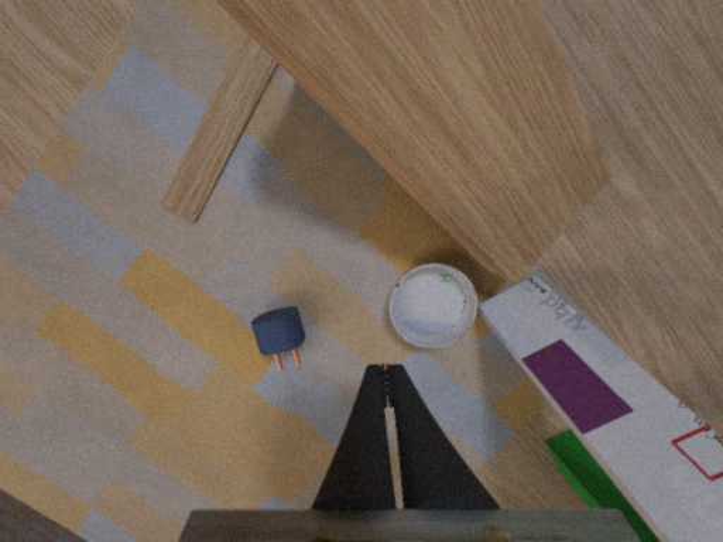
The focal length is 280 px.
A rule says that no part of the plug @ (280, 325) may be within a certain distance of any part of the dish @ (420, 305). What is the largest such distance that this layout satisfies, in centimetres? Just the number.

6.0

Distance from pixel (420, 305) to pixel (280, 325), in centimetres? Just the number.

9.5

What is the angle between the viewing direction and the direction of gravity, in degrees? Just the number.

10

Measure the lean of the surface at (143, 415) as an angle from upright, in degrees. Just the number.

90

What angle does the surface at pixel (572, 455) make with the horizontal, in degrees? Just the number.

90

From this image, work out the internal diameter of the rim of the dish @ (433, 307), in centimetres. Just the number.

5.5

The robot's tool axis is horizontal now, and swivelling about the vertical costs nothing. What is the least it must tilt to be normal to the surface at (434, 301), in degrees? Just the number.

90

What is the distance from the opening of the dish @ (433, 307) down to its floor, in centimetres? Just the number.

1.2

